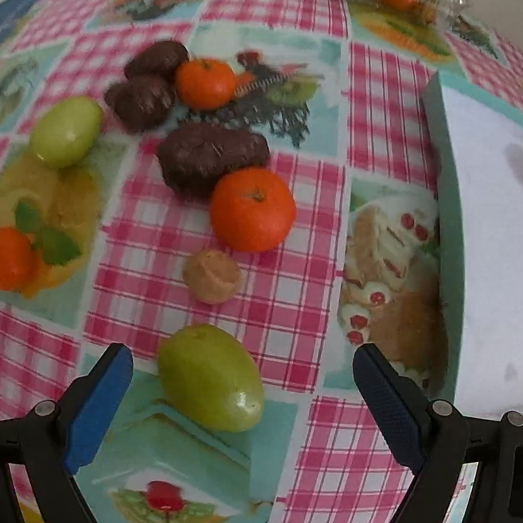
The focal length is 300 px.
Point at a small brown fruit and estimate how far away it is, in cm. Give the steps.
Pixel: (212, 276)
Edges: (199, 251), (225, 301)
Span in pixels = √((225 − 199)² + (301 − 251)²) = 56 px
Real span ≈ 2.4 cm
Depth = focal length × real span ÷ span in pixels = 300 × 2.4 ÷ 56 = 12.9 cm
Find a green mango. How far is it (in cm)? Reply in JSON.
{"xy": [210, 378], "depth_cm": 10.6}
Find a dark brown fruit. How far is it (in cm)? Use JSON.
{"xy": [210, 160], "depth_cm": 12.8}
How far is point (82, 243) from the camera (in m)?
0.150
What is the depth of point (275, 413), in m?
0.131
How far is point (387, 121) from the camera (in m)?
0.163
